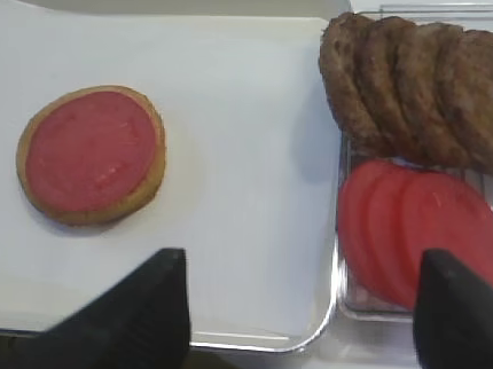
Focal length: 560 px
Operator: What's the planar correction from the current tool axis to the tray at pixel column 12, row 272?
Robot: left 17.4 cm and down 11.1 cm
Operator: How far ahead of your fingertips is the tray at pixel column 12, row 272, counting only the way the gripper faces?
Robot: 19.0 cm
